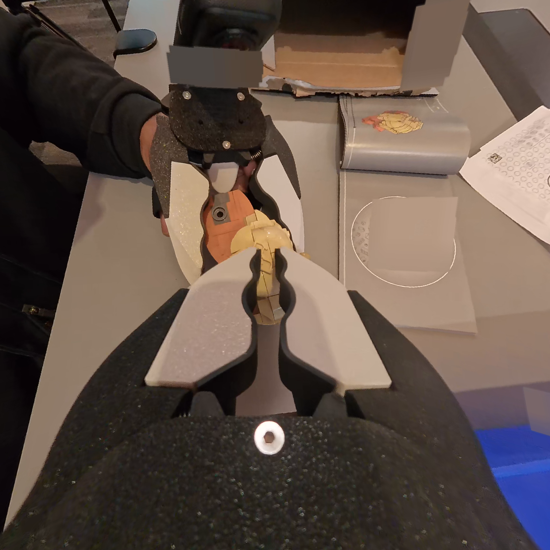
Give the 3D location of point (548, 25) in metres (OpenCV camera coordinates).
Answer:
(0.438, -0.401, 0.397)

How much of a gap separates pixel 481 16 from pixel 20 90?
2.266 feet

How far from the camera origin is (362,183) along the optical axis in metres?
0.294

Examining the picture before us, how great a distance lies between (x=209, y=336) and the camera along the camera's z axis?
76 mm

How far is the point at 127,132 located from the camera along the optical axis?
24.6cm

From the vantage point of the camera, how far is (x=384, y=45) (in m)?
0.385

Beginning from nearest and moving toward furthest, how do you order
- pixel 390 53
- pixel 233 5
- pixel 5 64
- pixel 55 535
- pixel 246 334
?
pixel 55 535
pixel 246 334
pixel 233 5
pixel 5 64
pixel 390 53

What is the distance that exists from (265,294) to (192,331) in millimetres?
79

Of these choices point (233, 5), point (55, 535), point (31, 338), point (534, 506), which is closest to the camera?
point (55, 535)

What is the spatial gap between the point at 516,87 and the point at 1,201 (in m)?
0.642

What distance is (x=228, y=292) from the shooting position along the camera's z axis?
0.307 ft

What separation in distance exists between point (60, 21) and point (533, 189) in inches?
126.17

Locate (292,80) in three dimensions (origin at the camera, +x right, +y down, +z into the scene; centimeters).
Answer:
(2.2, -26.2, 32.6)

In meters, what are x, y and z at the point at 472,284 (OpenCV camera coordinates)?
(0.197, 0.009, 0.254)

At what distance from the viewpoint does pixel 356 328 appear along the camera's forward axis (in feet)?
0.266

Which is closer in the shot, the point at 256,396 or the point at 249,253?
the point at 249,253

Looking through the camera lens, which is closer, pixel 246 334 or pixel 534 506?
pixel 246 334

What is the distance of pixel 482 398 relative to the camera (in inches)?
8.65

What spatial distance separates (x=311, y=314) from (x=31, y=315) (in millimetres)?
289

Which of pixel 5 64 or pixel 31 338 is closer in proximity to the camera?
pixel 31 338

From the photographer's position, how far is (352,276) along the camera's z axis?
0.256 meters

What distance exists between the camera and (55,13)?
1.910 meters

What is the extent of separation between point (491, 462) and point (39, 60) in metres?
0.518
